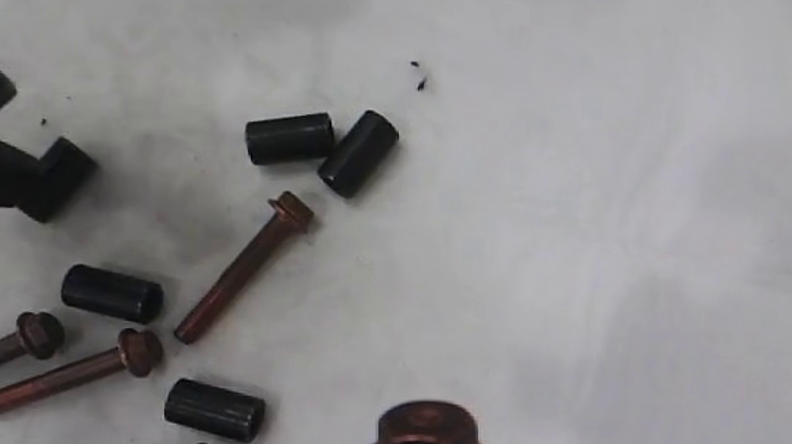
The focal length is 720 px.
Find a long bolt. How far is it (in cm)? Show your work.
Pixel: (245, 267)
Endpoints: (174, 331), (301, 201)
Size in pixels = sqrt((301 - 174)^2 + (331 - 201)^2) = 182 px
Physical size: about 7.3 cm
Distance from the camera = focal length * physical size / size in pixels = 720 * 7.3 / 182 = 28.9 cm
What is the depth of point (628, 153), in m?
0.29
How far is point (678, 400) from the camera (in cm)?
27.8
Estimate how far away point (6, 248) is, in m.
0.30
